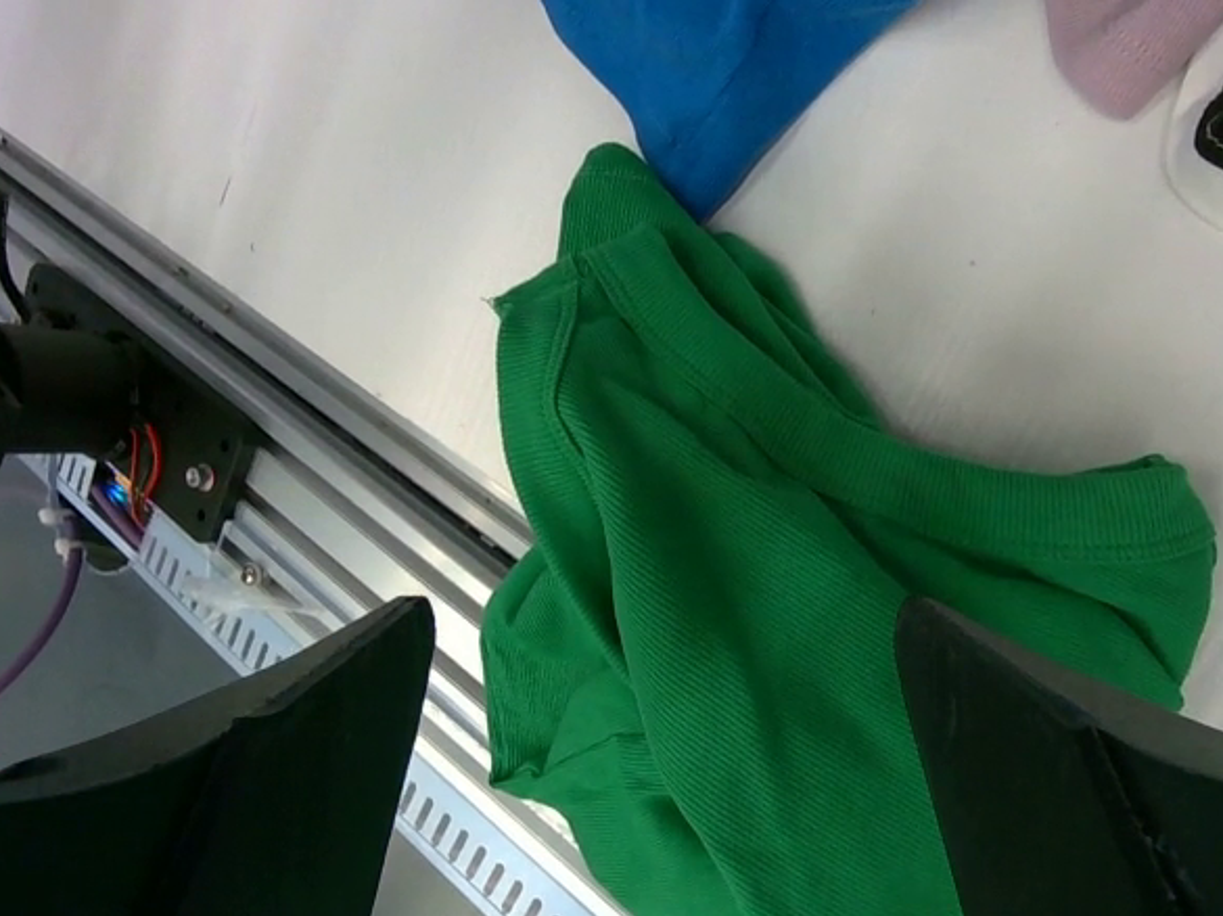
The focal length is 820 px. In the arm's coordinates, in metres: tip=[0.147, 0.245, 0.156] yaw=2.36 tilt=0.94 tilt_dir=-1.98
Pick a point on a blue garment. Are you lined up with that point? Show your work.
Blue garment: at (711, 78)
Spot straight below the gripper: (784, 582)
Gap right in the image ≈ -0.038 m
Gap up in the image ≈ 0.157 m
Image right, in the arm's axes = (cos(yaw), sin(yaw)) = (cos(2.36), sin(2.36)) = (-0.710, 0.704)
Image up, in the arm's axes = (-sin(yaw), cos(yaw)) = (-0.704, -0.710)
Move = gap right * image right + gap up * image up = -0.038 * (-0.710, 0.704) + 0.157 * (-0.704, -0.710) = (-0.084, -0.138) m
New position = tip + move = (0.147, 0.245) + (-0.084, -0.138) = (0.063, 0.107) m
Distance to move = sqrt((-0.084)^2 + (-0.138)^2) = 0.162 m
Lined up (within 0.02 m)? 0.162 >= 0.02, so no
